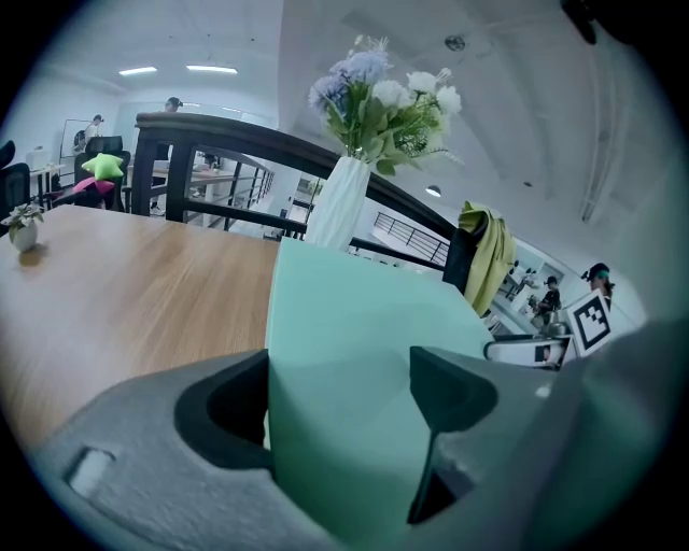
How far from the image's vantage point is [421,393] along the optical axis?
2.86 inches

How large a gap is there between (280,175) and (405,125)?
286.39 inches

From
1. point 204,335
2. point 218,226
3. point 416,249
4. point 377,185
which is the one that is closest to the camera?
point 204,335

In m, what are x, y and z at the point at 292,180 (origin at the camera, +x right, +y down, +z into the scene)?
(-2.152, -3.780, 6.108)

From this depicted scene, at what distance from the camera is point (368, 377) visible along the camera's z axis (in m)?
0.089

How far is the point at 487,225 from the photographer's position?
0.553m

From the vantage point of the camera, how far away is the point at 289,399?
0.066m

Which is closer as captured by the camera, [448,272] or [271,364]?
[271,364]

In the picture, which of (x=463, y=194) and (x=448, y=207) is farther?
(x=448, y=207)

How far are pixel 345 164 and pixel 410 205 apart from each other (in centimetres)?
45.6

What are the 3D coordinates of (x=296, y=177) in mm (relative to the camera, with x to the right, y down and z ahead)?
(-1967, -3907, 6083)

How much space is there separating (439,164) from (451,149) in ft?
3.844

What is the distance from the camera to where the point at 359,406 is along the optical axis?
2.97 inches

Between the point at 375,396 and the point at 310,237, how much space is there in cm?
21.1

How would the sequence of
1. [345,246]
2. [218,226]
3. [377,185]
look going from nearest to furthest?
[345,246]
[377,185]
[218,226]

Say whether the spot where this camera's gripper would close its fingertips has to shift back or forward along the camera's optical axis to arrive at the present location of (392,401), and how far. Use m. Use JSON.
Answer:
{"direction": "back", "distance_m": 0.028}

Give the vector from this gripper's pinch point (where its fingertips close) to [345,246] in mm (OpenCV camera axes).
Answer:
(-6, -90, 141)

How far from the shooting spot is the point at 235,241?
0.315m

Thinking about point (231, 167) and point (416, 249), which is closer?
point (231, 167)

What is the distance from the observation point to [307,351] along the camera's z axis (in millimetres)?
86

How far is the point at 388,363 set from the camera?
0.098 meters

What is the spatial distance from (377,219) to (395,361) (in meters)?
8.983

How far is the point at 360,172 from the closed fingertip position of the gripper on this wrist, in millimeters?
216

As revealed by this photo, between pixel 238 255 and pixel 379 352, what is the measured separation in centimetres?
29.4

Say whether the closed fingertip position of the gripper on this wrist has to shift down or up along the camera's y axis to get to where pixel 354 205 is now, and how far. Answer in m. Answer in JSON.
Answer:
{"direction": "up", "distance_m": 0.149}

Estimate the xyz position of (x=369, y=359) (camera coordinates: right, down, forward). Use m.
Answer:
(0.017, 0.058, 0.096)

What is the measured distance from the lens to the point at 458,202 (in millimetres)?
4718
